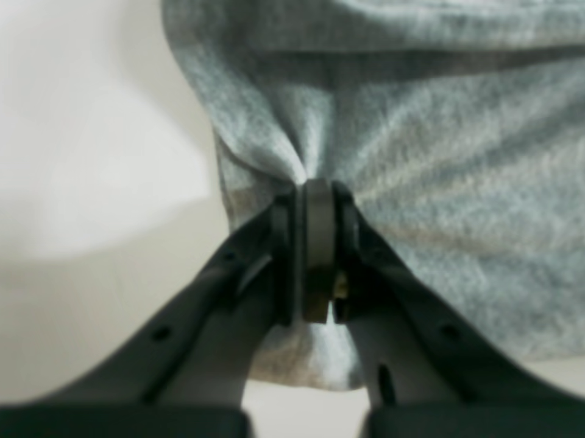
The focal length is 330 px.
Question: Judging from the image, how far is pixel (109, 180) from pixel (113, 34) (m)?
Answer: About 0.053 m

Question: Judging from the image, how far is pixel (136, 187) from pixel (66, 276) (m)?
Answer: About 0.061 m

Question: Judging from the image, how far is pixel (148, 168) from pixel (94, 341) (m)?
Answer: About 0.093 m

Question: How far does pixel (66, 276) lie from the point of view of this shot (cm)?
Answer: About 15.6 cm

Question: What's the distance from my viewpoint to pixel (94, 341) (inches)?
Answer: About 6.4 in

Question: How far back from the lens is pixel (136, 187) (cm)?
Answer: About 13.3 cm

